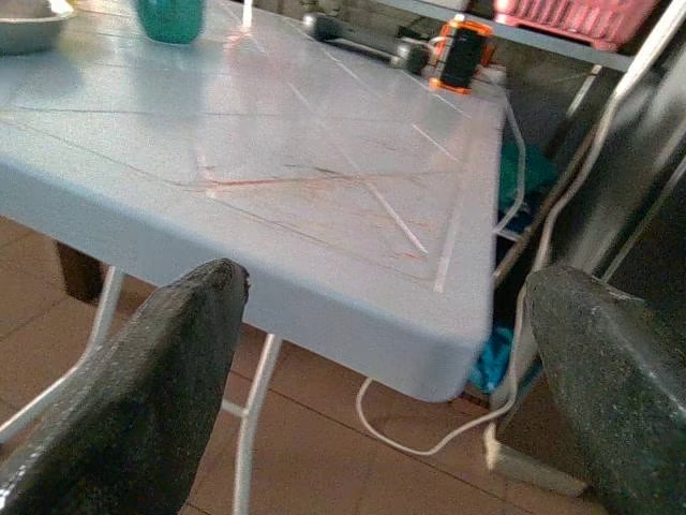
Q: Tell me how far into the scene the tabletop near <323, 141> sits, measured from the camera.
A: Around 0.341 meters.
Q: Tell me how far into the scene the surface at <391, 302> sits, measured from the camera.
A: Around 0.195 meters.
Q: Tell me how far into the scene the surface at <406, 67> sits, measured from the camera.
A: Around 0.644 meters.
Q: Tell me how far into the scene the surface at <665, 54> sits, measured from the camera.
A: Around 0.711 meters.
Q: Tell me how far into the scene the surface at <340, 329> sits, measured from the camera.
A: Around 0.198 meters.
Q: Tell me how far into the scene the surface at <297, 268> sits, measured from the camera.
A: Around 0.200 meters.
